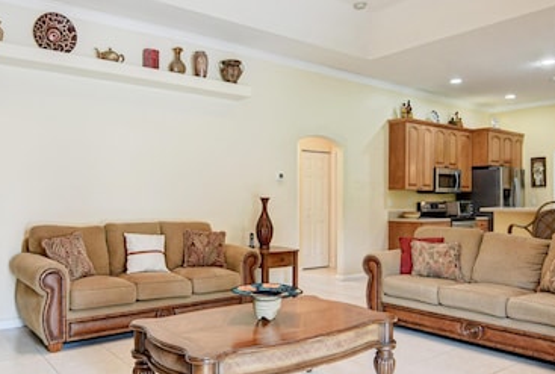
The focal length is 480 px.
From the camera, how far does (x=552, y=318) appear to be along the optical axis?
351 centimetres

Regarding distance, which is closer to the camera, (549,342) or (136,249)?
(549,342)

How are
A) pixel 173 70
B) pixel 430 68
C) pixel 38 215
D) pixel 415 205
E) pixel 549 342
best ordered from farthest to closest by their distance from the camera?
pixel 415 205 → pixel 430 68 → pixel 173 70 → pixel 38 215 → pixel 549 342

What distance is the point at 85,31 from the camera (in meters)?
4.71

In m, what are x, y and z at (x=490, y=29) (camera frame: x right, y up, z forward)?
(2.26, 1.67, 5.32)

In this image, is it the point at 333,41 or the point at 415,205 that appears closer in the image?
the point at 333,41

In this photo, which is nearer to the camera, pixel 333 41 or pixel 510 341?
pixel 510 341

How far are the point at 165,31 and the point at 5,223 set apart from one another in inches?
101

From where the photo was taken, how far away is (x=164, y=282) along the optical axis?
13.7ft

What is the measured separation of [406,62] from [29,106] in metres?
4.70

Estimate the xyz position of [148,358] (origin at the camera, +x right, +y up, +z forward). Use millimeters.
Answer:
(-691, -915, 2551)

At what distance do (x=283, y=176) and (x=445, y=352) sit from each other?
10.3 ft

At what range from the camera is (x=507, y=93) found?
8630 millimetres

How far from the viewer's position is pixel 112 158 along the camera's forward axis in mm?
4896

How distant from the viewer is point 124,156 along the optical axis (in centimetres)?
498

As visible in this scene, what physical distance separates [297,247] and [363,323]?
362 cm

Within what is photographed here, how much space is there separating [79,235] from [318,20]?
360 cm

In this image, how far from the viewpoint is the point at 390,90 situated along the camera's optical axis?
7.94 meters

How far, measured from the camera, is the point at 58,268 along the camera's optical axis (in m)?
3.59

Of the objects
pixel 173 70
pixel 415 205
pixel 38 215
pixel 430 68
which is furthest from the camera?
pixel 415 205

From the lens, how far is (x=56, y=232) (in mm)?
4284

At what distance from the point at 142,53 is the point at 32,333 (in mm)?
2930

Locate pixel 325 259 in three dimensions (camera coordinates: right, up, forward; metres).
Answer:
(0.84, -1.29, 8.64)
